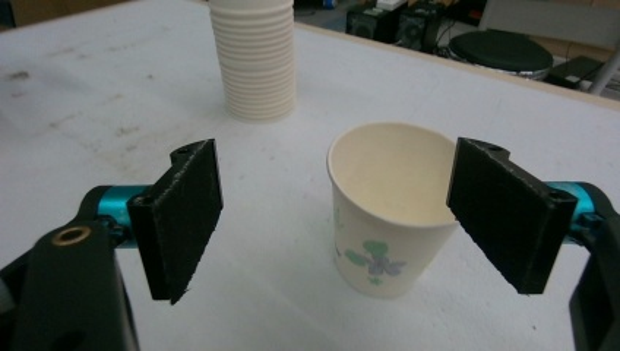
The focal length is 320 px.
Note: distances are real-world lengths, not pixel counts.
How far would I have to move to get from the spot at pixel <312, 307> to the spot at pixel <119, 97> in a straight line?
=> 0.315 m
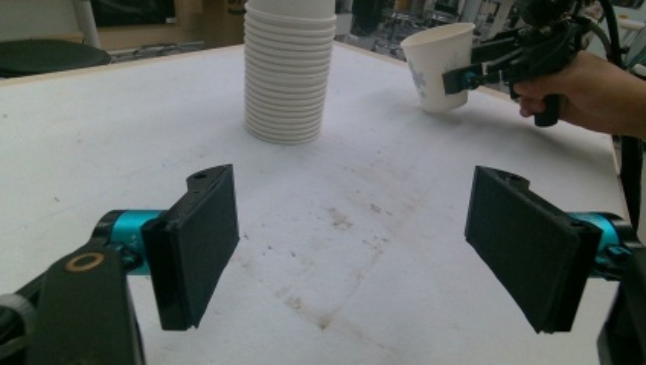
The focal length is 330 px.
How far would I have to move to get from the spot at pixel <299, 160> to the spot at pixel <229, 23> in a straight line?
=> 2.434 m
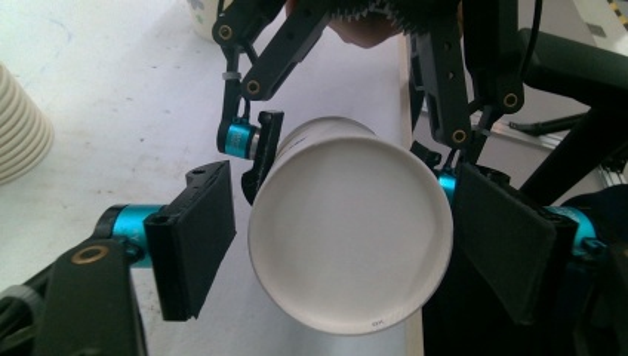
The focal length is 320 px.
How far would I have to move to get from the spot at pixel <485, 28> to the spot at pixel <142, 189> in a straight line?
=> 0.212 m
